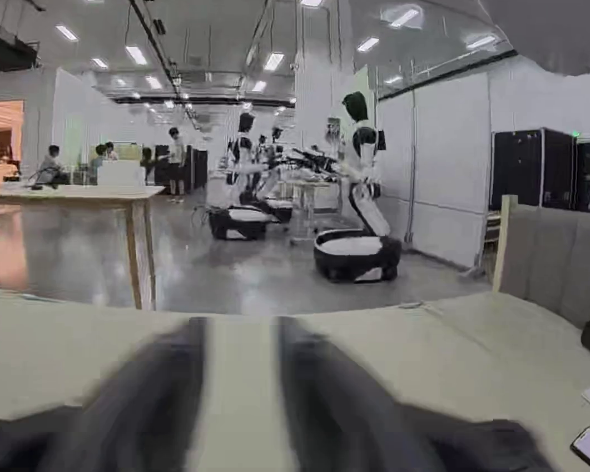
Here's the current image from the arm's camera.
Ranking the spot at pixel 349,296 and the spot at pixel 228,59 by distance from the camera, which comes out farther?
the spot at pixel 228,59
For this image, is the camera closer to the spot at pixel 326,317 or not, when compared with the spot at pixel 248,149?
yes
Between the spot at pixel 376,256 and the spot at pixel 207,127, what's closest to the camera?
the spot at pixel 376,256
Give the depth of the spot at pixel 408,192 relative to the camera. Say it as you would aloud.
eleven feet
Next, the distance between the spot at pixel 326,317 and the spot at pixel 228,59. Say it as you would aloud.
twenty-nine feet
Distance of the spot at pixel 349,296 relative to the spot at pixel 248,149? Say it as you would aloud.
seven feet
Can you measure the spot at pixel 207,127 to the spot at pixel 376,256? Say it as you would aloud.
twenty-three feet
